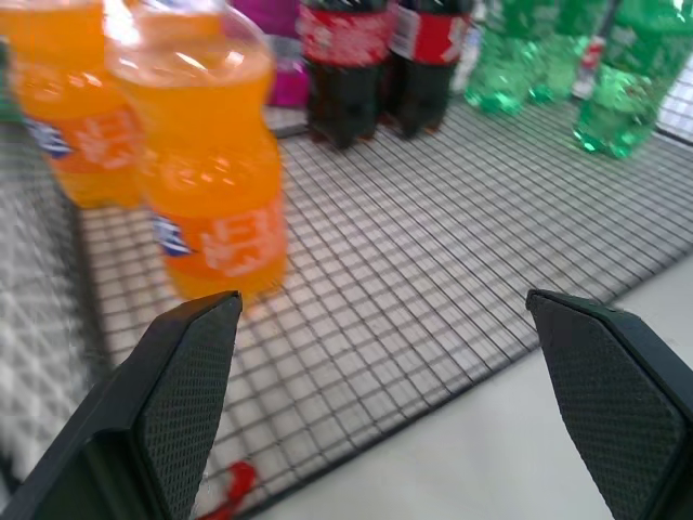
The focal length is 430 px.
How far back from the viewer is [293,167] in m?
0.33

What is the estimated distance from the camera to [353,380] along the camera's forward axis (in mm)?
199

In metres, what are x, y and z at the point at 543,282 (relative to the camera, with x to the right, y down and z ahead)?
(0.117, 0.012, 0.253)

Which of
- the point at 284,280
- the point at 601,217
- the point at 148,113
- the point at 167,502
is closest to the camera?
the point at 167,502

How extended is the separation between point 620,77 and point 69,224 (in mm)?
408

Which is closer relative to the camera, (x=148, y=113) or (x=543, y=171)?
(x=148, y=113)

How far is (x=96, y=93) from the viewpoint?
227 mm

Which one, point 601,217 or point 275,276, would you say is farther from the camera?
point 601,217

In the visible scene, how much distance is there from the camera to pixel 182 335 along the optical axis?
74 mm

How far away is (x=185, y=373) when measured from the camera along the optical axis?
0.239 feet

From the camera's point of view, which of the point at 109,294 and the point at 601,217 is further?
the point at 601,217

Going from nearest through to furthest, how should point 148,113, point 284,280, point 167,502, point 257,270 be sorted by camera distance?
point 167,502 < point 148,113 < point 257,270 < point 284,280

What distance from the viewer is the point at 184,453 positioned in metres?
0.07

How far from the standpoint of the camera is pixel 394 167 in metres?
0.34

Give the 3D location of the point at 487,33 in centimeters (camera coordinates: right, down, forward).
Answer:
(12.8, -20.7, 38.2)

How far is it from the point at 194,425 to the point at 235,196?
11.8cm

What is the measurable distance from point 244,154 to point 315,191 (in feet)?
0.46

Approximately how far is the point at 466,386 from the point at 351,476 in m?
0.07

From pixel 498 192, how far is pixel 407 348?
16.6cm

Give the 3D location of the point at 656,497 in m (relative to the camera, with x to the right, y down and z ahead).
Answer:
(0.046, 0.035, 0.062)

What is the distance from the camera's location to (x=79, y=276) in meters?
0.24

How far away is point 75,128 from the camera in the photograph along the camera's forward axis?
9.27 inches

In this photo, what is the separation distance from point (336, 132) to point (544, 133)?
207 millimetres
